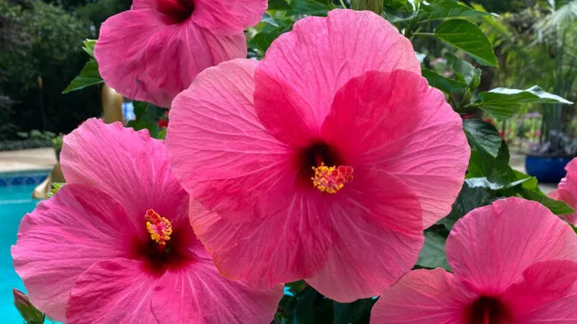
**Question:** From the camera, how far is the hibiscus petal located at <334, 55>?
**Answer:** around 0.659 meters

**Question:** So how far away from us is the pink hibiscus flower located at <318, 158> in this picture?
**Answer:** around 0.676 meters

**Question:** What's the distance to the surface at <224, 231> from the camera position?
**Answer:** around 0.666 meters

**Question:** Is the gap between the camera and the surface at <118, 194> smaller than 2 meters?
**Answer:** yes

**Question:** How far into the scene is the surface at <293, 243>, counting from the camera?
**Answer:** around 0.670 meters

**Question:** Give the 3D distance separating the pink hibiscus flower located at <318, 158> and the surface at <224, 231>.
**Answer:** around 0.077 meters

**Question:** Find the distance between the surface at <276, 164> and the camera.
**Answer:** around 0.668 meters

**Question:** How much is the distance from the hibiscus petal located at <334, 55> to the surface at <276, 164>?
**Answer:** around 0.077 meters

